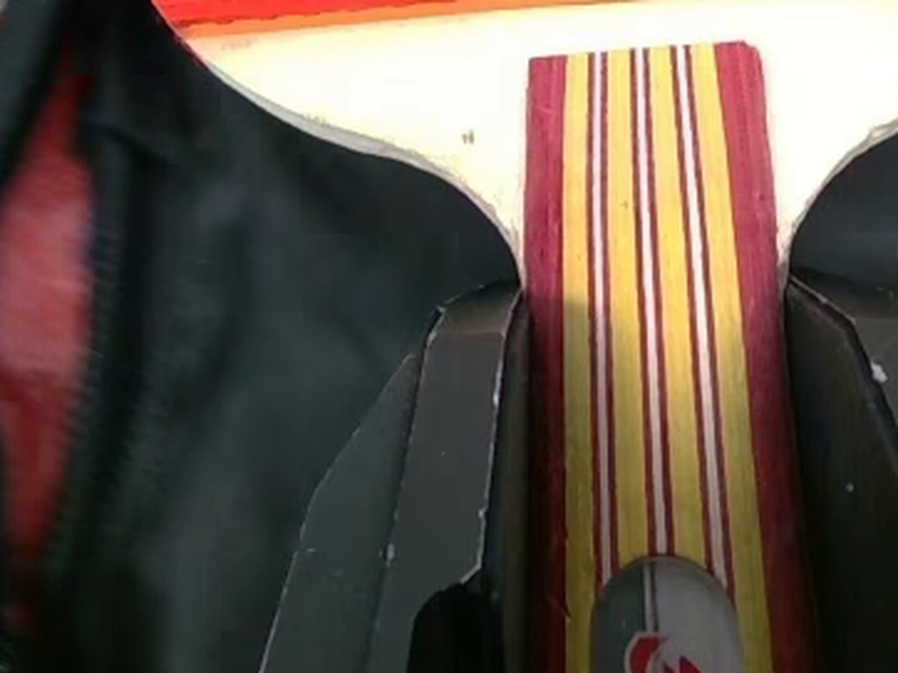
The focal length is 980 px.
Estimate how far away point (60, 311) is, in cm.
12.0
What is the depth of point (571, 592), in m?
0.078
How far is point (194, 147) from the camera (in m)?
0.133
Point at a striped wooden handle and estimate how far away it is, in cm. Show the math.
Position in the image: (673, 614)
Opposite edges: (541, 424), (789, 415)
Size in pixels = √((789 − 541)² + (424 − 415)²) = 248 px
Real size ≈ 2.1 cm
Depth = focal length × real size ÷ size in pixels = 980 × 2.1 ÷ 248 = 8.3 cm
